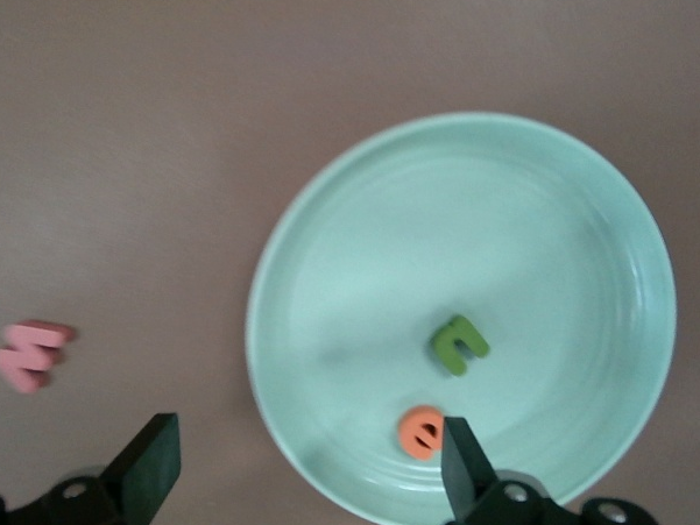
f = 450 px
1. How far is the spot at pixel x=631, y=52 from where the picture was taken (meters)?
roughly 0.22 m
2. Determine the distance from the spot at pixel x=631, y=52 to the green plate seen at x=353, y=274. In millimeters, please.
roughly 170 mm
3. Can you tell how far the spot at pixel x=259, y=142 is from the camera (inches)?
roughly 8 in
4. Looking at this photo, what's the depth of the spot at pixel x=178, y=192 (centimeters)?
roughly 21 cm
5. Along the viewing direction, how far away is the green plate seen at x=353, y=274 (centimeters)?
roughly 22 cm
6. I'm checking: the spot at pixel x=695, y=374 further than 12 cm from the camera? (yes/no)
yes
